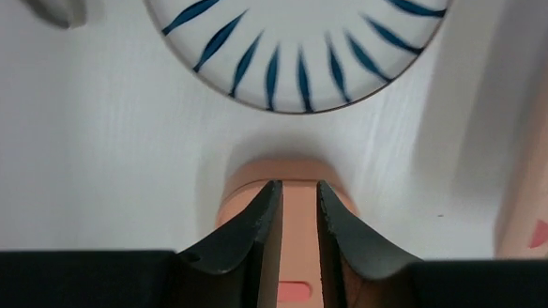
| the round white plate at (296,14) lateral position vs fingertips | 0.1cm to the left |
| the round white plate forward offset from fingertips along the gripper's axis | 14.3cm |
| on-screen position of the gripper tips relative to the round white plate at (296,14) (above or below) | below |
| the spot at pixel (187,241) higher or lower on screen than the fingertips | lower |
